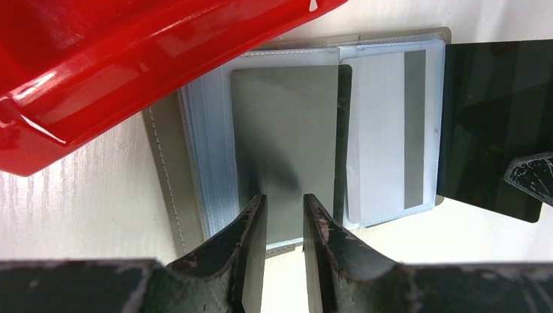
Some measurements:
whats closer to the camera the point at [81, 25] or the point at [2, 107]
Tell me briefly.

Closer: the point at [2, 107]

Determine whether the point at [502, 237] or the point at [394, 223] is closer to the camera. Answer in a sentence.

That's the point at [394, 223].

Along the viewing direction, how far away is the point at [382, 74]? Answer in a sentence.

That's 6.2 in.

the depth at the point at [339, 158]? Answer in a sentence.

The camera is 6.2 in from the point at [339, 158].

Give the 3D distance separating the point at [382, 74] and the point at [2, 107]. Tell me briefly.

roughly 5.6 in

